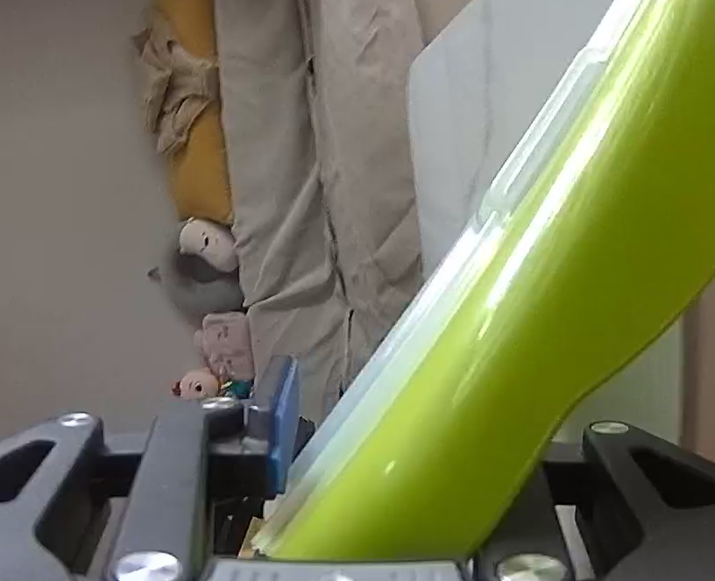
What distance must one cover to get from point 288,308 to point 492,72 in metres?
1.515

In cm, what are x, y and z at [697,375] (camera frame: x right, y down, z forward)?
(15.6, 4.2, 26.9)

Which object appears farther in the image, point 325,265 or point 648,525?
point 325,265

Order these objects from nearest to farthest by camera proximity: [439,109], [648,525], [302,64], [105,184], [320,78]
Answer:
[648,525] < [439,109] < [320,78] < [302,64] < [105,184]

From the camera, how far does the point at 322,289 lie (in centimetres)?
188.2

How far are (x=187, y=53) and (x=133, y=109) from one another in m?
0.307

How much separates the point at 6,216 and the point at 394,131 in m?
1.521

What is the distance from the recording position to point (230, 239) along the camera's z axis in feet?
6.421

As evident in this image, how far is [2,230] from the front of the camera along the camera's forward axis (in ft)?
6.631

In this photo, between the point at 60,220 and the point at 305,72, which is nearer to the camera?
the point at 305,72

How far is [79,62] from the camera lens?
192.8cm

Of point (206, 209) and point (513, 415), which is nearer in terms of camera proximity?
point (513, 415)

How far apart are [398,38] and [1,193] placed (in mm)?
1561

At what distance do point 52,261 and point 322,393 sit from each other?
3.367 ft

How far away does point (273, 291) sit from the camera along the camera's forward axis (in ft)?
6.195

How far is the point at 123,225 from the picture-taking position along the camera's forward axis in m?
2.047

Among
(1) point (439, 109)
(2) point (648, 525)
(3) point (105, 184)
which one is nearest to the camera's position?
(2) point (648, 525)

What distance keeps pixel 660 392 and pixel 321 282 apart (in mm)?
1608

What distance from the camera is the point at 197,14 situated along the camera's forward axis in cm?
178.9

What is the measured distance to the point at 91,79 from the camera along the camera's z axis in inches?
76.45

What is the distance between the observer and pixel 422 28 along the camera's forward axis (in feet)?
3.833

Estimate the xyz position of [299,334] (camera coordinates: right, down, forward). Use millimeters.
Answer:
(-171, 130, 1921)

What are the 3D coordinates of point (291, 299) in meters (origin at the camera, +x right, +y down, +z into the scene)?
(-0.192, 0.026, 1.893)
